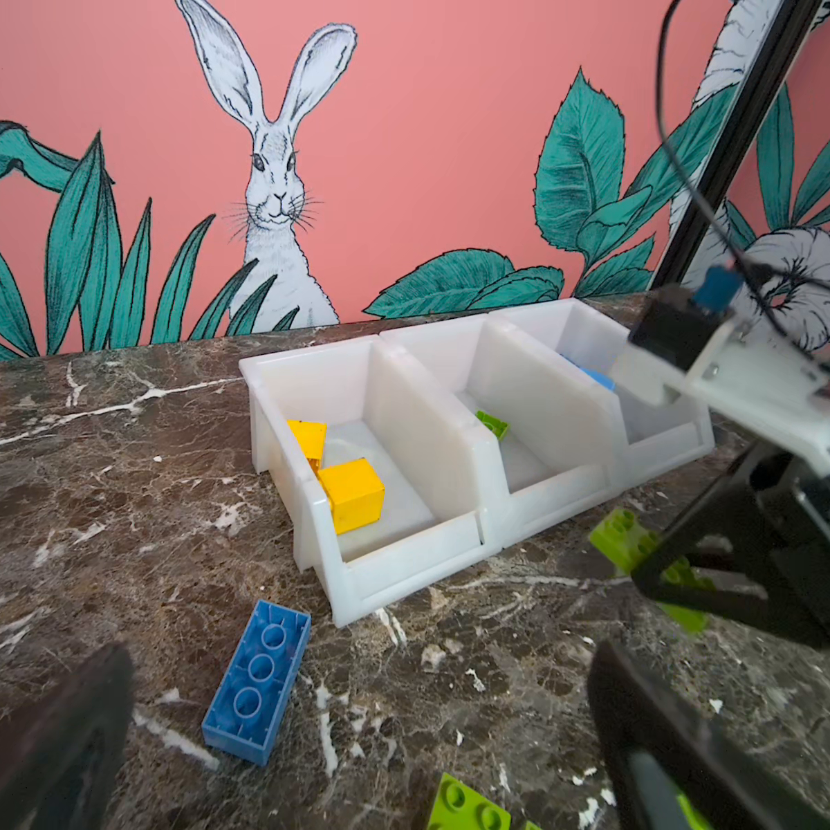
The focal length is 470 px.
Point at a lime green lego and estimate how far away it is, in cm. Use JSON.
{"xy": [620, 537], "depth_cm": 26.2}
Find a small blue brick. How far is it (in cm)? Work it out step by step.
Position in the image: (246, 710)
Edge pixels: (227, 671), (290, 692)
Size in the image = √((290 - 227)² + (692 - 671)²) = 66 px
Physical size ≈ 3.4 cm
Depth = focal length · physical size / size in the image = 470 · 3.4 / 66 = 24.2 cm
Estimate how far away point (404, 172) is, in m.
0.542
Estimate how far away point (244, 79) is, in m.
0.438
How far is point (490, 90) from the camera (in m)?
0.528
